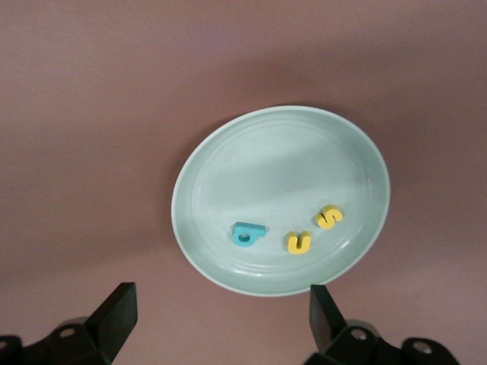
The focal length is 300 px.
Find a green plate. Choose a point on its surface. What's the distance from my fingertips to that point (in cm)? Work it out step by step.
Where the fingertips would meet: pixel (225, 290), depth ~ 16.4 cm
Green plate: pixel (229, 163), depth ~ 26.5 cm
Ahead = object depth - fingertip depth = 26.5 - 16.4 = 10.1 cm
Right of the fingertips ~ -0.3 cm
Down from the fingertips ~ -7.8 cm
Straight-line distance = sqrt(ahead**2 + right**2 + down**2) = sqrt(10.1**2 + (-0.3)**2 + (-7.8)**2) = 12.8 cm
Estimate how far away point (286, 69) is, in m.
0.237
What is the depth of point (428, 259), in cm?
34.0
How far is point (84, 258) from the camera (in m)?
0.301
